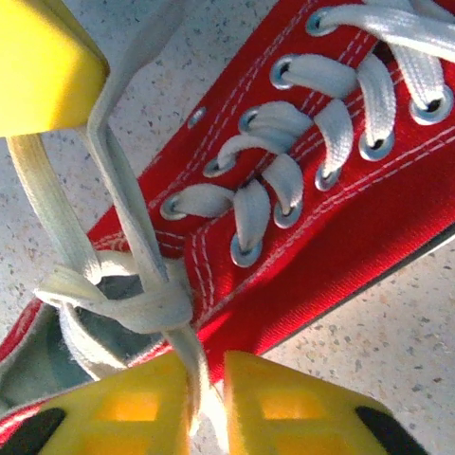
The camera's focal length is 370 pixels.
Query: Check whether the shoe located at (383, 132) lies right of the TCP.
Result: Yep.
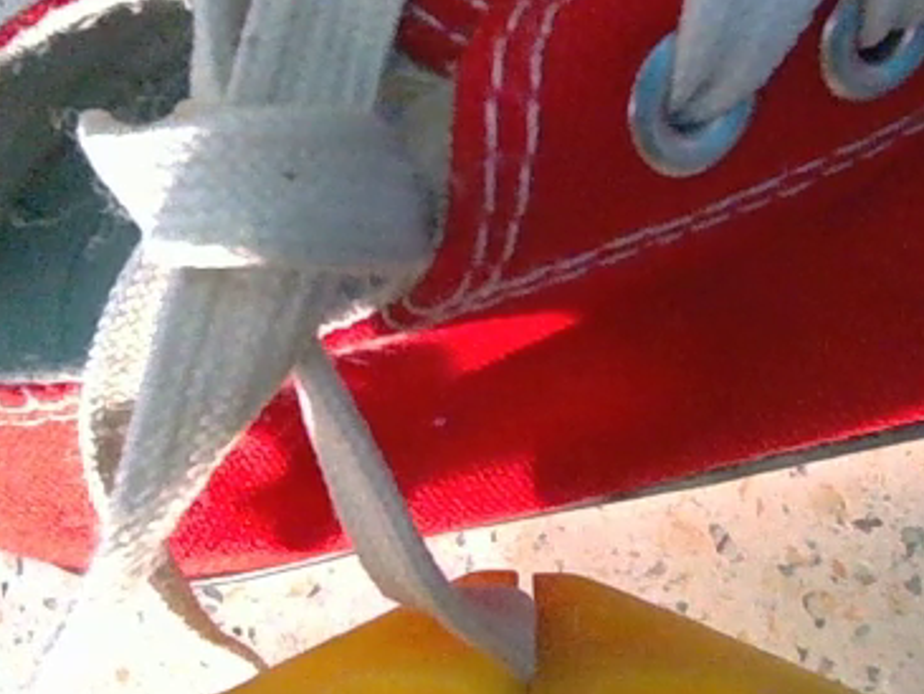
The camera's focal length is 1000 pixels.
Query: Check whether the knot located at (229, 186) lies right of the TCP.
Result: Nope.
